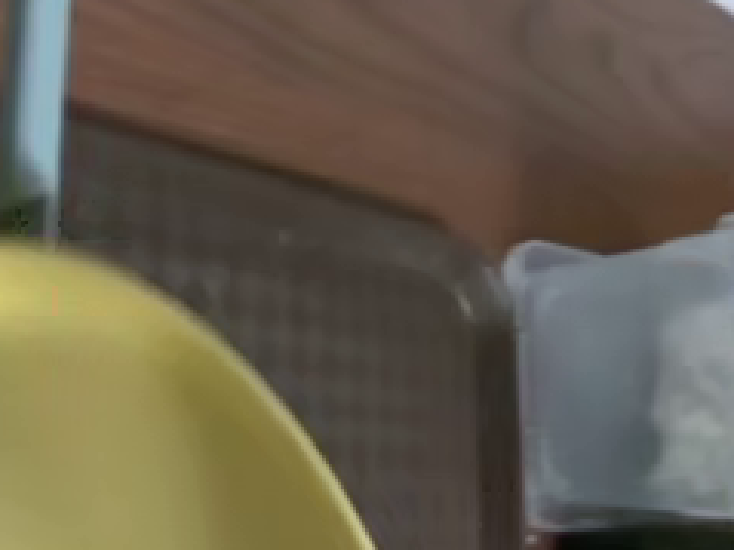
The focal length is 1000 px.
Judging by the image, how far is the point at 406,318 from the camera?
1.458 ft

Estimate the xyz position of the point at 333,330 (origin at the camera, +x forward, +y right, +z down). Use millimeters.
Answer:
(405, -15, 22)

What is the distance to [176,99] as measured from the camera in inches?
14.09

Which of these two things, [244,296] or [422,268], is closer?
[244,296]

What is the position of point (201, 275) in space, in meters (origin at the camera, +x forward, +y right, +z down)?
(0.353, -0.059, 0.000)

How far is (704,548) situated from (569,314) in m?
0.21

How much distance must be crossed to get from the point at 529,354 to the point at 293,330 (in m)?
0.16

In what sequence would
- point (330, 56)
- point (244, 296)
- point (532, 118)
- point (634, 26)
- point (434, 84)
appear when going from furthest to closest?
point (634, 26) → point (532, 118) → point (434, 84) → point (330, 56) → point (244, 296)

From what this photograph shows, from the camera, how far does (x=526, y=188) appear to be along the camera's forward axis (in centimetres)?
53.8

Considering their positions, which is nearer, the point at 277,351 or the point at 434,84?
the point at 277,351

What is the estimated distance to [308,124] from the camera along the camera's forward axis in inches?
16.25

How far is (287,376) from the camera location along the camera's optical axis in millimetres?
381

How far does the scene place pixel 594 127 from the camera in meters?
0.60

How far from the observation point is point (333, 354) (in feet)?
1.32

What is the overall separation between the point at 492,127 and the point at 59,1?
1.123 ft

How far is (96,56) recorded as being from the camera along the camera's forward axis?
33.2 centimetres

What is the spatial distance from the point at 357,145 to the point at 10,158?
0.26m

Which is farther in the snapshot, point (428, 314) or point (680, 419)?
point (680, 419)

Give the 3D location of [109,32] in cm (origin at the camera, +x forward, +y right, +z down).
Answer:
(33.8, -8.9, -8.4)

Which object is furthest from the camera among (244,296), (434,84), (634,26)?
(634,26)

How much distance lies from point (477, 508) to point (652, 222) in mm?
253

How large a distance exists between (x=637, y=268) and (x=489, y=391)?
8.5 centimetres

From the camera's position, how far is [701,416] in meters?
0.52
